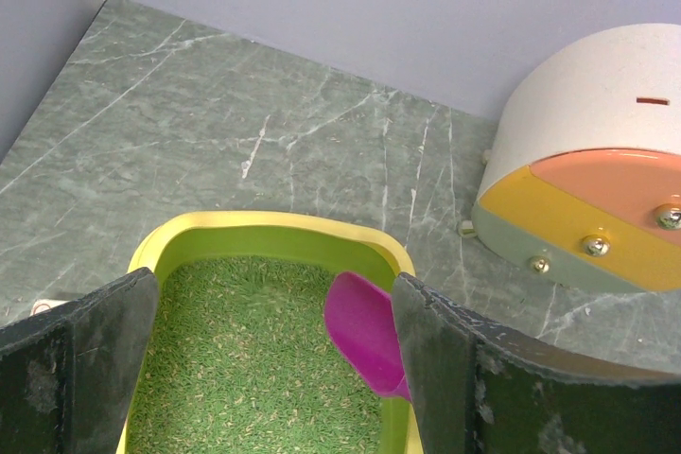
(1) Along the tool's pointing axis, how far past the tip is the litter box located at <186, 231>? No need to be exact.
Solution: 13 centimeters
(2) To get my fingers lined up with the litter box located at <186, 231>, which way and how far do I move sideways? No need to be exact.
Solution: left: 8 centimeters
